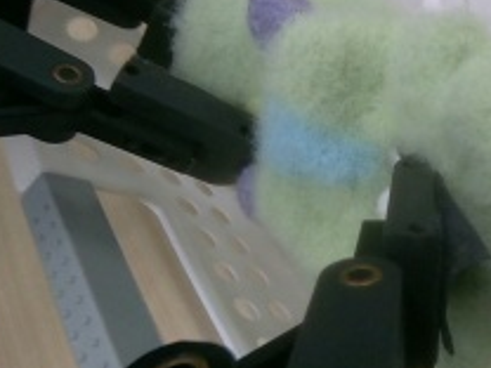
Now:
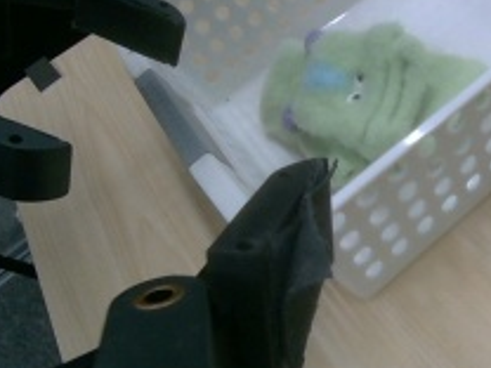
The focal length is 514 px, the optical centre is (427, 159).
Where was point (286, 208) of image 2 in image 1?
on the gripper
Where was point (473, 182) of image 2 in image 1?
out of view
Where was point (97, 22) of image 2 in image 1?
moved
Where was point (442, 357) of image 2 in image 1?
out of view
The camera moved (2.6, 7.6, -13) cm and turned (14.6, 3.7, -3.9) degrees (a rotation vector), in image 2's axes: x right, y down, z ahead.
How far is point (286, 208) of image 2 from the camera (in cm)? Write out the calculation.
Match in image 1: it moves with the camera, so can't triangulate
Depth ~ 7.8 cm
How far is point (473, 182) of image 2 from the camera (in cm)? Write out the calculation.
Match in image 1: out of view, so can't triangulate
Depth ~ 23.7 cm
